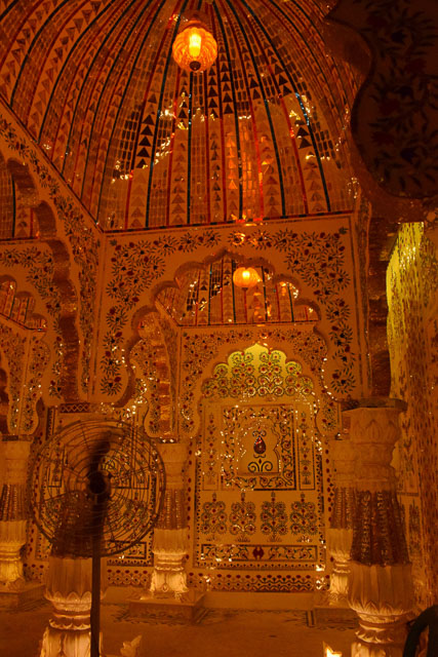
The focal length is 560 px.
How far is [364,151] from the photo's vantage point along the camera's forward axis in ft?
5.04

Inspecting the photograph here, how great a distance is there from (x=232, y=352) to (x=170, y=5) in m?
4.95

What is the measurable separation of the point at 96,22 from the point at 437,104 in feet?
11.3

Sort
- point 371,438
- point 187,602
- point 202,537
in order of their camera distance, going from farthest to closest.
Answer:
point 202,537, point 187,602, point 371,438

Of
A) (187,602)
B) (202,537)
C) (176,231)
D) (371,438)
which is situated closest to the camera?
(371,438)

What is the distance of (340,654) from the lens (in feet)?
14.0

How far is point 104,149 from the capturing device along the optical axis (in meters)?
4.87

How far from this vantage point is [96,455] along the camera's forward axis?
11.2 ft

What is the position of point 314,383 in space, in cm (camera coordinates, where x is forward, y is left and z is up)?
(698, -119, -68)

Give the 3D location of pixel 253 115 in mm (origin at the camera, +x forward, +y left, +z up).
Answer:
(4781, -297, 1815)

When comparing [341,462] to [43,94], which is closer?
[43,94]

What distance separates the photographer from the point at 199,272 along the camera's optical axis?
25.2 feet

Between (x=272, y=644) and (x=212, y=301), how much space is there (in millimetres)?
4654

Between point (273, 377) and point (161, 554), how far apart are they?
318 cm

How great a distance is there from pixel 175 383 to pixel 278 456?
6.68ft

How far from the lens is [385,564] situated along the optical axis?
3.69 m

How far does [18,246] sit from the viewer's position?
5082 millimetres

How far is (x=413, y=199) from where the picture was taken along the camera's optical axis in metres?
1.60

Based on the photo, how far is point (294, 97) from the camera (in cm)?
456

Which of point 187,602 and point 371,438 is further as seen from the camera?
point 187,602

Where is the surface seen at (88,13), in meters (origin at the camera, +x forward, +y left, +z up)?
(4.03, 0.94, 2.26)

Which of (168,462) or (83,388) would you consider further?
(168,462)

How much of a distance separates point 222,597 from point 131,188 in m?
5.97
